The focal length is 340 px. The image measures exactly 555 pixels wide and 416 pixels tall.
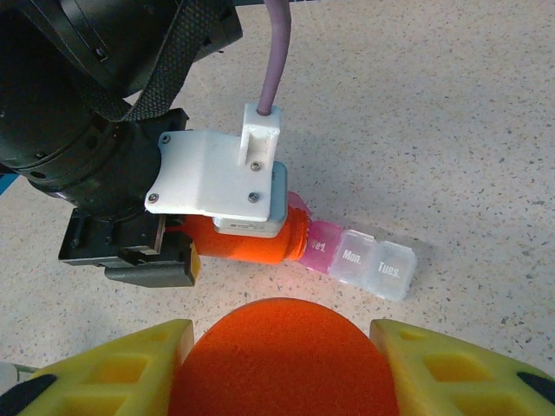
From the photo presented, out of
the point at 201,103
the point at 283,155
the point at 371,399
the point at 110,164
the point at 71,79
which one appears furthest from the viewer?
the point at 201,103

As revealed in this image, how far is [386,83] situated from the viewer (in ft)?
1.240

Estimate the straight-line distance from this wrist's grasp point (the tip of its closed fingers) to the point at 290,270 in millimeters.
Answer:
207

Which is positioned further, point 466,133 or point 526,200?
point 466,133

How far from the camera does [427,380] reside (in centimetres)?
6.0

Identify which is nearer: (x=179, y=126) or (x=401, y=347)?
(x=401, y=347)

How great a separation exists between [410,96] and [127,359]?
0.365 meters

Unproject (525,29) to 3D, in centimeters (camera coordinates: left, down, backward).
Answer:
(-25.5, -18.9, -34.7)

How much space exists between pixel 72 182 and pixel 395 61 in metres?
0.366

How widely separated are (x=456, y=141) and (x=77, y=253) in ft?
1.021

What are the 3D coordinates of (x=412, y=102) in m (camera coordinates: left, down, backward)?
(-0.138, -0.113, -0.350)

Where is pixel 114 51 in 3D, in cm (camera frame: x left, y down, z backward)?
(6.0, -5.8, -12.2)

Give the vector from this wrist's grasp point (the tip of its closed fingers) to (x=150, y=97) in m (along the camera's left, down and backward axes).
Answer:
(0.050, -0.078, -0.035)

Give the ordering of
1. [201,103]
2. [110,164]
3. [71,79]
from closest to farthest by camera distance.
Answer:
[71,79] < [110,164] < [201,103]

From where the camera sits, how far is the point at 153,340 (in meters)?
0.078

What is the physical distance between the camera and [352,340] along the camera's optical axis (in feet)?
0.249

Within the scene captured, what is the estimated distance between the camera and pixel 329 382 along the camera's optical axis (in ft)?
0.232

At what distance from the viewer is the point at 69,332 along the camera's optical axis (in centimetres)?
35.3

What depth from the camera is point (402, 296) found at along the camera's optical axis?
0.807 feet

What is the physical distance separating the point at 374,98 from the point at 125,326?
0.352m

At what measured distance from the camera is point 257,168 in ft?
0.624

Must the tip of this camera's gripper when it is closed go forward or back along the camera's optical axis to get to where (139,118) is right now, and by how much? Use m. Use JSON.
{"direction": "forward", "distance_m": 0.044}

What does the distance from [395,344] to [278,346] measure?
2.5 cm

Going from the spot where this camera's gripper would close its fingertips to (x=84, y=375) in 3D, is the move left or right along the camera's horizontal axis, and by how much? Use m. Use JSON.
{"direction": "left", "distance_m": 0.038}

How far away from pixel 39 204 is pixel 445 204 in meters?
0.549

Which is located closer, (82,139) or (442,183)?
(82,139)

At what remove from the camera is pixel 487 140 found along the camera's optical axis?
0.972 ft
